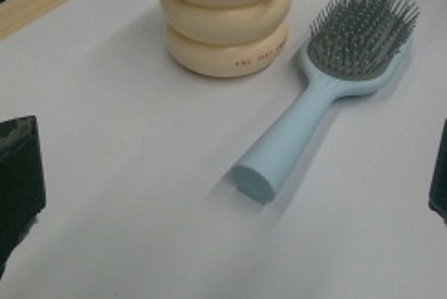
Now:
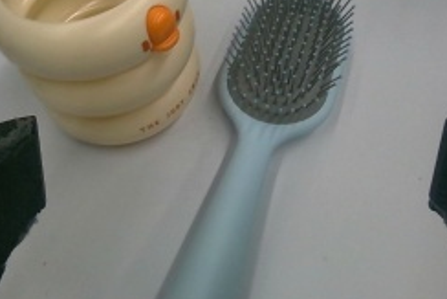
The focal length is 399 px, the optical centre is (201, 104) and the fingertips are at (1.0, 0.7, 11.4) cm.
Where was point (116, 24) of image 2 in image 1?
out of view
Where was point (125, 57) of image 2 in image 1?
out of view
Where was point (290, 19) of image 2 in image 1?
[364, 12]
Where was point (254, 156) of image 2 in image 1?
[319, 95]
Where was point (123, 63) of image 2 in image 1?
out of view
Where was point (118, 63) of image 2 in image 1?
out of view
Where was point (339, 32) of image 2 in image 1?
[403, 27]
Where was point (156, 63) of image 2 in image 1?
[263, 8]
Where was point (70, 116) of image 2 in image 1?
[185, 38]
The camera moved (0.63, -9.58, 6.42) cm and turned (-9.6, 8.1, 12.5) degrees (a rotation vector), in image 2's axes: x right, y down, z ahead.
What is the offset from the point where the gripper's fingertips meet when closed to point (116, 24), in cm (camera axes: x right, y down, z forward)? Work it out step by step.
In image 1: out of view, so can't triangulate
Depth ≈ 17.4 cm
Right of the camera = (x − centre x) × depth ÷ focal length = (116 − 201) × 17.4 ÷ 399 = -3.7 cm
Down from the camera = (y − centre y) × depth ÷ focal length = (24 − 104) × 17.4 ÷ 399 = -3.5 cm
From the fingertips = (right, down, depth) − fingertips = (-3.7, -3.5, 17.4) − (1.0, 0.7, 11.4) = (-4.7, -4.2, 6.0) cm
Between the fingers? no
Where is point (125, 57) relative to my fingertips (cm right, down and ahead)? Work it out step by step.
In image 1: out of view, so can't triangulate
Depth ≈ 18.4 cm
Right of the camera = (x − centre x) × depth ÷ focal length = (125 − 201) × 18.4 ÷ 399 = -3.5 cm
Down from the camera = (y − centre y) × depth ÷ focal length = (57 − 104) × 18.4 ÷ 399 = -2.2 cm
From the fingertips = (right, down, depth) − fingertips = (-3.5, -2.2, 18.4) − (1.0, 0.7, 11.4) = (-4.5, -2.9, 7.0) cm
Between the fingers? no
